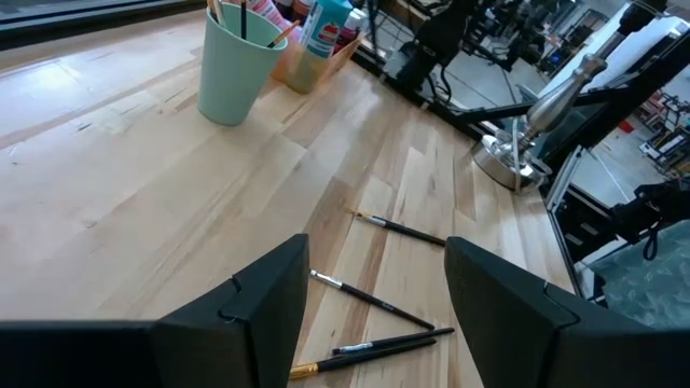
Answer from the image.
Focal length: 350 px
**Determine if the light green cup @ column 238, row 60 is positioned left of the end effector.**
Yep.

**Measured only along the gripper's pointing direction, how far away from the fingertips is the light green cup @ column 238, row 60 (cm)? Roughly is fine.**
26 centimeters.

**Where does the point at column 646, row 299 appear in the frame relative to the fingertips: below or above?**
Below.

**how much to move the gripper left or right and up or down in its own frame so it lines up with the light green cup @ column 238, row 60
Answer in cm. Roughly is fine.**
Left: 12 centimeters; up: 6 centimeters.

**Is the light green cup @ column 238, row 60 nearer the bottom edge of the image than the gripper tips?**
Nope.

